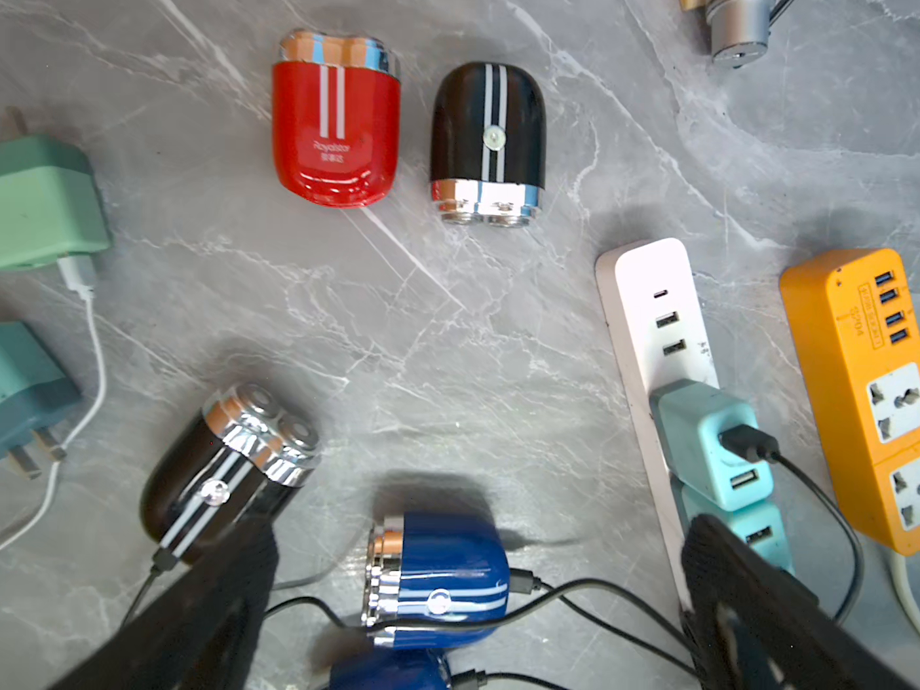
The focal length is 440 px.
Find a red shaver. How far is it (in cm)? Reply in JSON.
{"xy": [337, 85], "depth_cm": 18.9}
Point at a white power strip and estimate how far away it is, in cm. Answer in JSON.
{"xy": [643, 273], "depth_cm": 22.0}
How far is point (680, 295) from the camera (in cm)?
22.3
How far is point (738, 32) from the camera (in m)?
0.22
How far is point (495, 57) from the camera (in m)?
0.23
